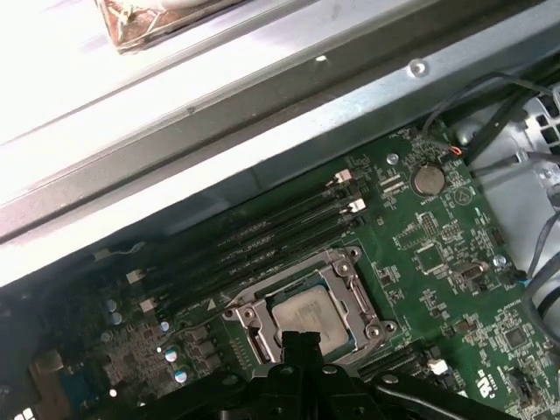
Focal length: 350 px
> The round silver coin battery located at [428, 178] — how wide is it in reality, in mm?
About 22 mm.
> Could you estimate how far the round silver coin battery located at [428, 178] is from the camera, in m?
About 0.232 m.
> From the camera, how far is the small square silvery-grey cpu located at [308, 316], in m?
About 0.226 m.
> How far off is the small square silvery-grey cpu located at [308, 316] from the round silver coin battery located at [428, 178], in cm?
About 12.1 cm.
